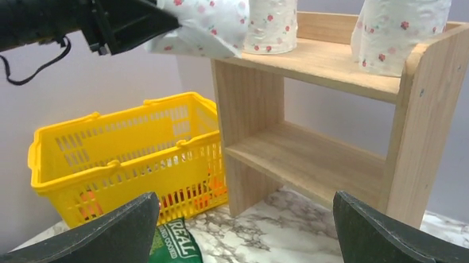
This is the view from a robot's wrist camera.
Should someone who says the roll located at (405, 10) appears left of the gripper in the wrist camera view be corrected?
yes

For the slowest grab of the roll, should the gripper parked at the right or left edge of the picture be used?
left

